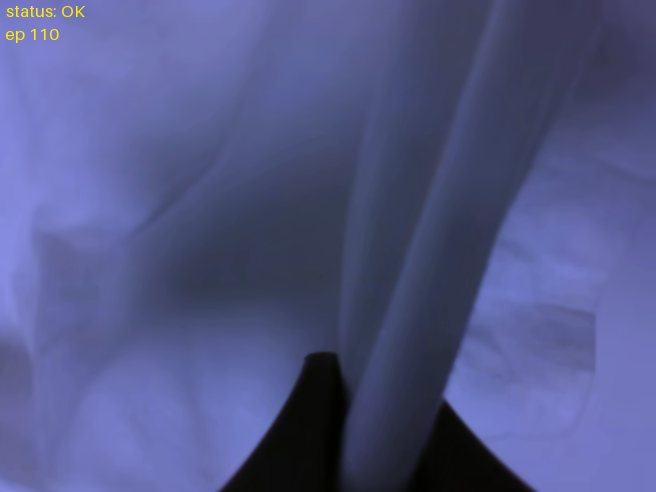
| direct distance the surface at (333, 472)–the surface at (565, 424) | 15 cm |
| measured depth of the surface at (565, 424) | 22 cm |
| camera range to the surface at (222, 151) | 19 cm |
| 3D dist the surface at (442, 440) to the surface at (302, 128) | 12 cm |
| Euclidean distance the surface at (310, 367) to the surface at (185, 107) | 11 cm |
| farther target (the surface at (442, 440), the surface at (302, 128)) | The surface at (302, 128) |
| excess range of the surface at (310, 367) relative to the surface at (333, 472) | 2 cm |
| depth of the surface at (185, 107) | 19 cm |
